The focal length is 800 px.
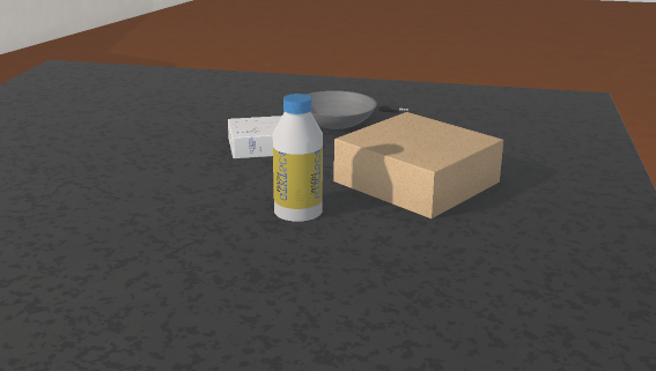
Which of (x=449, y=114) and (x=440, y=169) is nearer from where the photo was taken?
(x=440, y=169)

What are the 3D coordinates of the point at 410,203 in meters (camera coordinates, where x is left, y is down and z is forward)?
(-0.092, 0.021, 0.896)

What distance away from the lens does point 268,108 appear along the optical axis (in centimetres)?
122.7

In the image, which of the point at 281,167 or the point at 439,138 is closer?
the point at 281,167

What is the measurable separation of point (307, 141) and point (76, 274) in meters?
0.265

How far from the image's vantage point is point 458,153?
910 millimetres

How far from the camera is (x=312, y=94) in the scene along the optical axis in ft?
3.921

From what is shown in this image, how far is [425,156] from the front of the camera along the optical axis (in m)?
0.899

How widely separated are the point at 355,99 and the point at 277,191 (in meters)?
0.364

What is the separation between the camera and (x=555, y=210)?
903 millimetres

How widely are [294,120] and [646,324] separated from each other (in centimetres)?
39.1

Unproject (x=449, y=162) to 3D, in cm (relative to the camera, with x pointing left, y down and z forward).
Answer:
(-13.5, -2.6, 88.4)

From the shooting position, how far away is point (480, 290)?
2.449 feet

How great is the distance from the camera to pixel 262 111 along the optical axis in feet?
3.976

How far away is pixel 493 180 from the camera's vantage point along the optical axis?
962 mm

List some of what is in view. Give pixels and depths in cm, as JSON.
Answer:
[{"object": "bowl", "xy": [340, 106], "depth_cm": 120.0}, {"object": "bottle", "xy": [297, 162], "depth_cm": 84.5}, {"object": "box", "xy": [252, 136], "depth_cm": 103.0}]

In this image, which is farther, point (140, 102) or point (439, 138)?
point (140, 102)

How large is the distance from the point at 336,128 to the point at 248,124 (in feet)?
0.440
